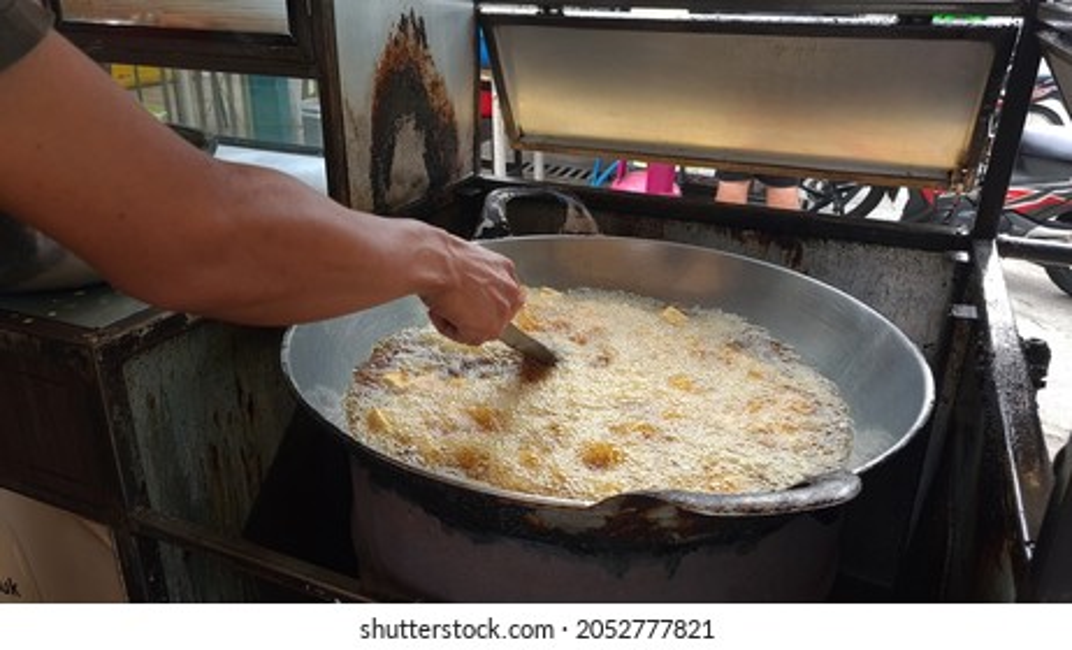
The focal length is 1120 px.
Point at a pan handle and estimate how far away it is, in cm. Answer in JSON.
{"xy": [748, 502], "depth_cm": 91.8}
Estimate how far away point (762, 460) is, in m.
1.149
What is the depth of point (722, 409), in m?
1.246
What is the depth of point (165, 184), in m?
0.865
